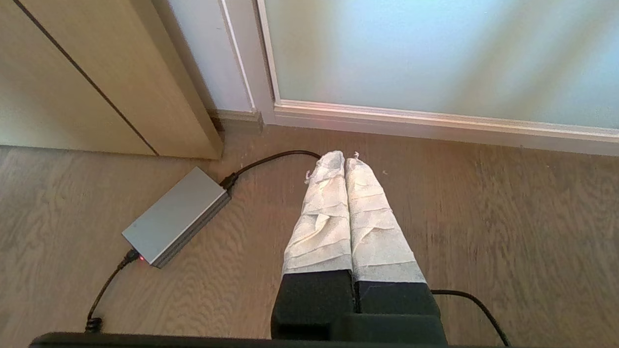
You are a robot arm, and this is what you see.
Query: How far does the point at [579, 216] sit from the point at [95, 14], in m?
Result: 1.035 metres.
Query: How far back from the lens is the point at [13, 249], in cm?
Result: 74.5 centimetres.
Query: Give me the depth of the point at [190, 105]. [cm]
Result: 60.9 centimetres.
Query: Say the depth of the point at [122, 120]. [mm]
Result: 665 millimetres.
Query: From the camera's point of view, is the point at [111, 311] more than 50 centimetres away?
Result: Yes.
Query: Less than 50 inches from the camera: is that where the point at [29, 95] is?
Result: Yes.
